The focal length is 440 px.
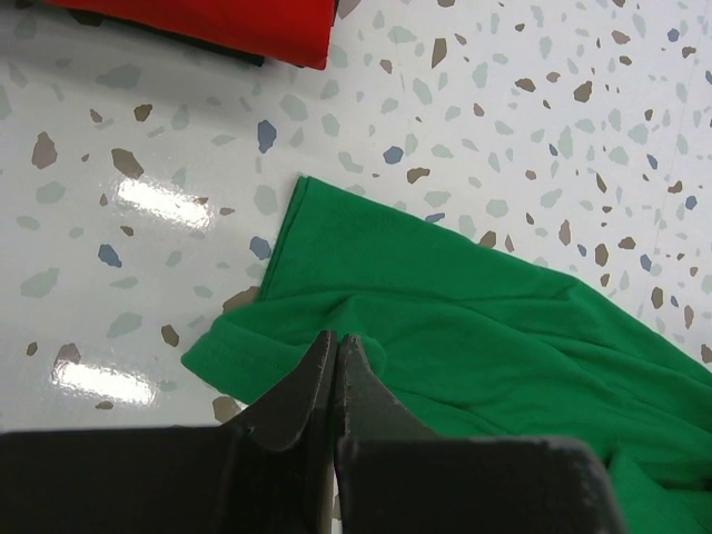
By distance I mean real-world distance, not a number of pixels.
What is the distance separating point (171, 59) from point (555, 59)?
0.297 meters

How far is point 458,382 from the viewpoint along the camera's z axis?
12.01 inches

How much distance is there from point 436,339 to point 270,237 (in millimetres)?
130

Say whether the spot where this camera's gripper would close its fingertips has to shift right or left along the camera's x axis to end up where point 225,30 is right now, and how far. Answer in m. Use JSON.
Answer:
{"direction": "left", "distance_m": 0.054}

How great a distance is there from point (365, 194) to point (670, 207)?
0.289 m

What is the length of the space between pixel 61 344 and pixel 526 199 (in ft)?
1.080

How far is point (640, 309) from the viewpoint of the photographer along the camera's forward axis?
0.370m

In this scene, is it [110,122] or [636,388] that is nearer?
[110,122]

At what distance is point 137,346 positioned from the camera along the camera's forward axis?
0.253 m

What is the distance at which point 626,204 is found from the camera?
1.220 ft

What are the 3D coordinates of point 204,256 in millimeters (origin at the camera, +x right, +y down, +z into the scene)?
(-98, -9, 267)

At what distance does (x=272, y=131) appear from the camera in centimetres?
28.4

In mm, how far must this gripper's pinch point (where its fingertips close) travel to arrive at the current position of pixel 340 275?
142

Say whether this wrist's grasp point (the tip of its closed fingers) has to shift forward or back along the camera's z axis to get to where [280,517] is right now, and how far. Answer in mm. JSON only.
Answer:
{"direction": "back", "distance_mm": 93}

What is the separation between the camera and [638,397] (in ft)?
1.153

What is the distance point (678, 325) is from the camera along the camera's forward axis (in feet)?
1.254

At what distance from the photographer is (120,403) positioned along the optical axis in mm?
248

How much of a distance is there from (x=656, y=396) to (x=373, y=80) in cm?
34.1

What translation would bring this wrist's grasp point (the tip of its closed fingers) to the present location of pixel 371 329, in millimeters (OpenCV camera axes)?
(13, 14, 135)

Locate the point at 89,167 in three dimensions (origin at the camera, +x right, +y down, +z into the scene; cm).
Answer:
(-16.0, -6.0, 25.0)

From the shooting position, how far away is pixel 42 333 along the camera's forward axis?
239 mm

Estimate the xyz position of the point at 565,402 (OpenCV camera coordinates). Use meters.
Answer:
(0.156, 0.101, 0.331)

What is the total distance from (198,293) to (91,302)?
0.058m

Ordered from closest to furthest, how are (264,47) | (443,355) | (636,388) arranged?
(264,47)
(443,355)
(636,388)

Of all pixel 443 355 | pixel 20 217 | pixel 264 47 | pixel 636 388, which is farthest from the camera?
pixel 636 388

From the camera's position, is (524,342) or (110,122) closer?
(110,122)

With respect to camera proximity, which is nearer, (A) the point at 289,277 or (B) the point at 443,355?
(A) the point at 289,277
